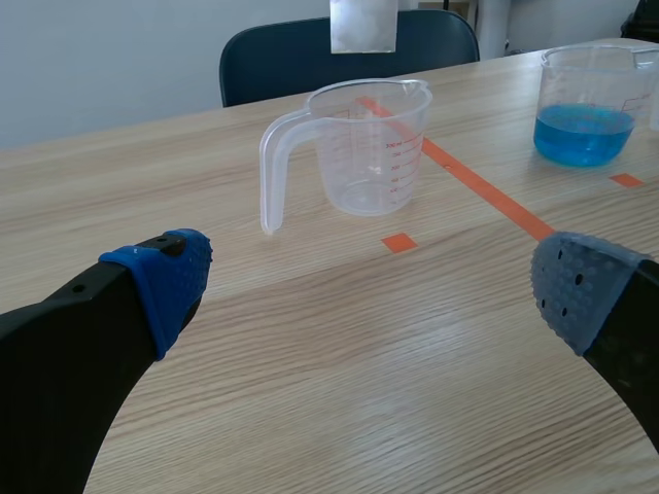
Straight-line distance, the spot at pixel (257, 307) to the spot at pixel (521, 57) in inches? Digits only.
26.4

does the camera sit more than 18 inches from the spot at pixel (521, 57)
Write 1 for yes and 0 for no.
1

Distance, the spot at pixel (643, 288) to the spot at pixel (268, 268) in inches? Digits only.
9.5

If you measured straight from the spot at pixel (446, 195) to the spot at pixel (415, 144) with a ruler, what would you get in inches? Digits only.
3.0

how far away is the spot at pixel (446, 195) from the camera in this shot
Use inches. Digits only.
13.8

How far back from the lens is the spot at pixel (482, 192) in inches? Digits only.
13.7

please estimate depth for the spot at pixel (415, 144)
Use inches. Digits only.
11.5

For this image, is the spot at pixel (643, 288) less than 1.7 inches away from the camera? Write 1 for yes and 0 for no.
0

